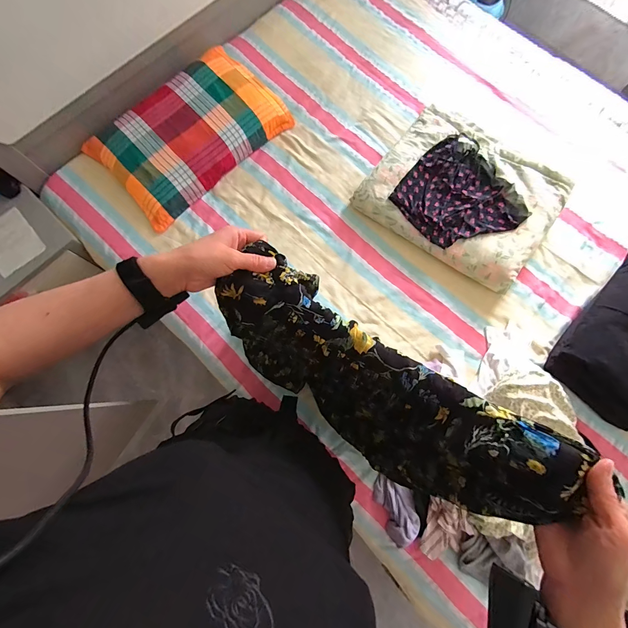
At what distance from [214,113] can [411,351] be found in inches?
40.52

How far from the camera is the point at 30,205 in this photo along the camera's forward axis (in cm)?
99.9

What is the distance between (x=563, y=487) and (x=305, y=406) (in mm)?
699

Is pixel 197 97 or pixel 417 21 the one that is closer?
pixel 197 97

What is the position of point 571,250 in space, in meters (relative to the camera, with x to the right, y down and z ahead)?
(0.865, -0.215, 1.041)

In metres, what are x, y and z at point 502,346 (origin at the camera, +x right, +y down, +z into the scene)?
(0.570, 0.098, 0.938)

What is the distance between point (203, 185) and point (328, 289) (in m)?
0.55

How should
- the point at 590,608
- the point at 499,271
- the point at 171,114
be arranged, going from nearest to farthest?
the point at 590,608 < the point at 499,271 < the point at 171,114

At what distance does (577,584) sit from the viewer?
262 millimetres

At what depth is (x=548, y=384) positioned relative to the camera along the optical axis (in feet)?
2.77

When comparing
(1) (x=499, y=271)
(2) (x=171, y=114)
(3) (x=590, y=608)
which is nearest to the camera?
(3) (x=590, y=608)

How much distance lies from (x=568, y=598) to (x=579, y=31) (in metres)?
2.57

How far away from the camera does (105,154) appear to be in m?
1.03

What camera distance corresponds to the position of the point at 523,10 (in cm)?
175.6

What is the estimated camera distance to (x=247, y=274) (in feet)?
1.21

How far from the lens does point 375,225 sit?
1044mm

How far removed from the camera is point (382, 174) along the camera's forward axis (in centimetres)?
102.2

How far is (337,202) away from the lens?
1.07m

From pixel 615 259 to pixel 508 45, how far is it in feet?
3.10

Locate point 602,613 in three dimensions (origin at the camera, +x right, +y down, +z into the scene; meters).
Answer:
(0.231, 0.239, 0.247)

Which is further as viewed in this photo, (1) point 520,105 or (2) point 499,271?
(1) point 520,105

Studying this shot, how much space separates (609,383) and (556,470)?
857mm

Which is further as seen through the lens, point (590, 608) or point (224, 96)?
point (224, 96)
